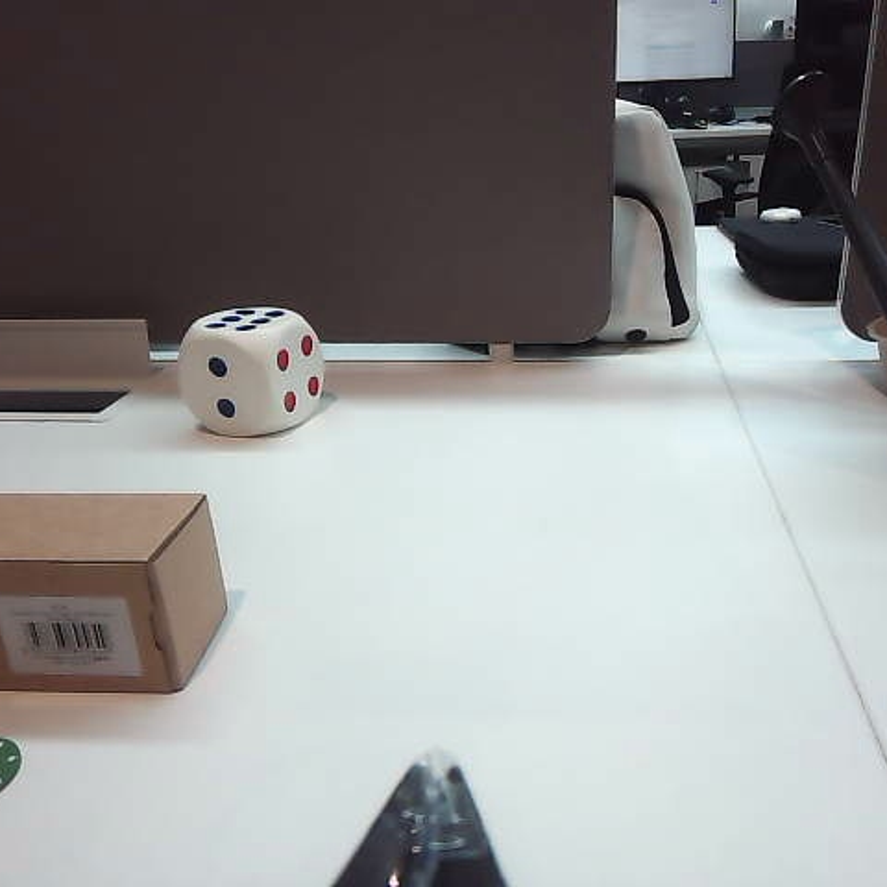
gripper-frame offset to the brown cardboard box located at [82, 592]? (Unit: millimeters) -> 176 millimetres to the left / 157 millimetres down / 203 millimetres forward
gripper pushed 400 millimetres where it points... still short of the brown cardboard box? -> no
